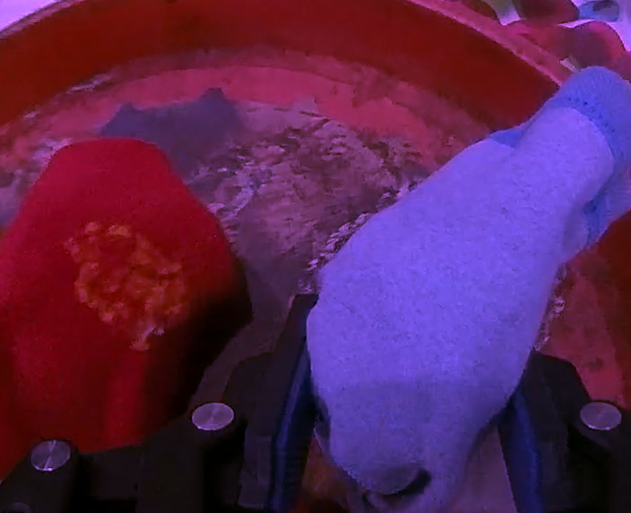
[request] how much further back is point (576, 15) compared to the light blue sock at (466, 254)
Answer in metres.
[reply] 0.124 meters more distance.
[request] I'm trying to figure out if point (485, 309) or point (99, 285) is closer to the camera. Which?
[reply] Looks like point (485, 309).
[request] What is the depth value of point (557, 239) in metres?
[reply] That's 0.086 meters.
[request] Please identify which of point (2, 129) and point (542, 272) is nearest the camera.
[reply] Point (542, 272) is closer to the camera.
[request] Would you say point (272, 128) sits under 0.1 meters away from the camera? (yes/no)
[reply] No.
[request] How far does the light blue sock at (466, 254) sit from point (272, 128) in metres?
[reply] It's about 0.131 meters.
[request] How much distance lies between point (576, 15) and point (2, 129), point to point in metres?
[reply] Approximately 0.264 meters.
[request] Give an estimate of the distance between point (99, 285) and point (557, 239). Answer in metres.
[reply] Somewhere around 0.104 meters.
